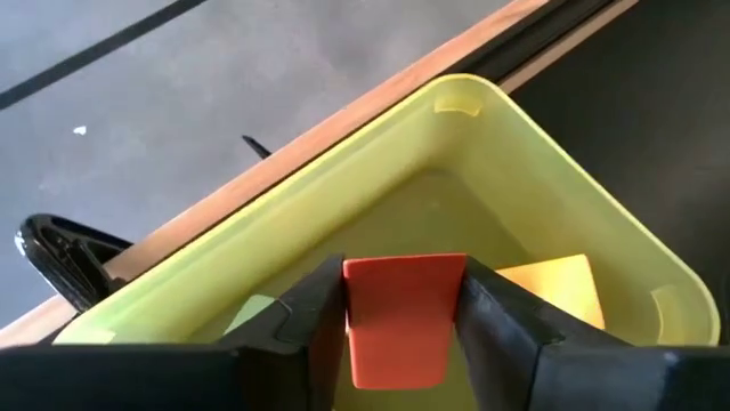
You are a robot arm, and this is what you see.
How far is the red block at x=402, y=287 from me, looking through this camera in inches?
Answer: 3.7 inches
